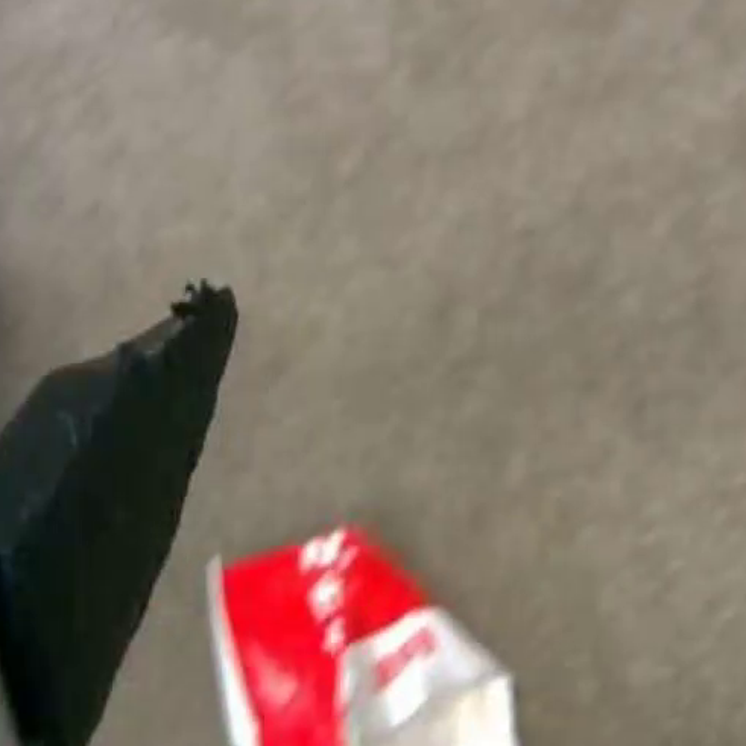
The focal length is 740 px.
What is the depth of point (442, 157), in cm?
31.5
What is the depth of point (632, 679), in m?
0.26
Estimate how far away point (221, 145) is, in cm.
32.8
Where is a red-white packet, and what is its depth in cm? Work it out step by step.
Pixel: (357, 689)
Edge pixels: (219, 686), (486, 653)
Size in the image = sqrt((486 - 219)^2 + (686 - 653)^2) = 269 px
Actual size ≈ 9.3 cm
Depth = focal length * actual size / size in the image = 740 * 9.3 / 269 = 25.6 cm
